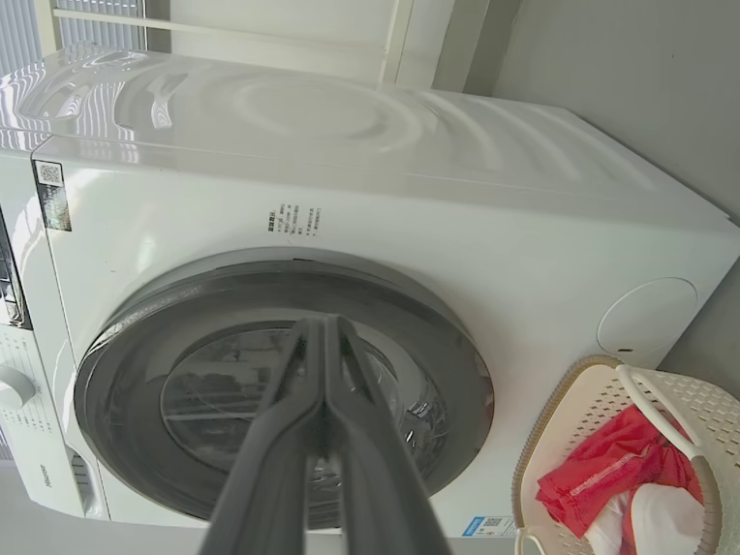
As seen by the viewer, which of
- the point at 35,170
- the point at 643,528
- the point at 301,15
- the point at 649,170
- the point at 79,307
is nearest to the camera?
the point at 35,170

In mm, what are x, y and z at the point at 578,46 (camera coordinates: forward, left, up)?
(941, -381, 427)

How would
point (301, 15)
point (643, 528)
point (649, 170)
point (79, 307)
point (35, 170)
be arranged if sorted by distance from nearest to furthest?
point (35, 170) → point (79, 307) → point (643, 528) → point (649, 170) → point (301, 15)

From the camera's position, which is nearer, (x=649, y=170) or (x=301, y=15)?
(x=649, y=170)

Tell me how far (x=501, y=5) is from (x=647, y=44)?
1.552ft

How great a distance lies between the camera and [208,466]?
566mm

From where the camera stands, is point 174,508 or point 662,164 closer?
point 174,508

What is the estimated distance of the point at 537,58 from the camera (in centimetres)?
109.5

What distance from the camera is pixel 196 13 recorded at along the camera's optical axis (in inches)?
42.85

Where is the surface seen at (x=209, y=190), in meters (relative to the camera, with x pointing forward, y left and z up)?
(0.408, 0.142, 0.077)

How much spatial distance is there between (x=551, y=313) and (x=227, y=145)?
36.6 cm

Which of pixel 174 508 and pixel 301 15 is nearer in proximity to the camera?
pixel 174 508

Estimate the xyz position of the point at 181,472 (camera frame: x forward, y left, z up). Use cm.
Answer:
(55.4, 23.2, -24.0)

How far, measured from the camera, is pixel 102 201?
0.401m

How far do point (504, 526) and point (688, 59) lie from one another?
674mm

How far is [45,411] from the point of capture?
0.510m

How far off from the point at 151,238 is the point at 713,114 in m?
0.676

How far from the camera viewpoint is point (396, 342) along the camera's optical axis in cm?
46.1

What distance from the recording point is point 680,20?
0.697 meters

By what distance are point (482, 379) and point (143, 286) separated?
1.134ft

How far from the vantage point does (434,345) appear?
0.459m

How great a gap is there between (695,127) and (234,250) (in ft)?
1.996

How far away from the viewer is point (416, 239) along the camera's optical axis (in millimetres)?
451
